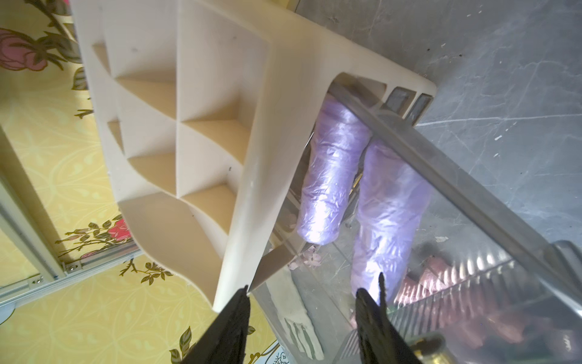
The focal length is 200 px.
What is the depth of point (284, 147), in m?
0.09
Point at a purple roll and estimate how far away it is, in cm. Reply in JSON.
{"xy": [340, 139], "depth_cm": 12.5}
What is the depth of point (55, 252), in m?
0.49
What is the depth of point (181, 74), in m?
0.09
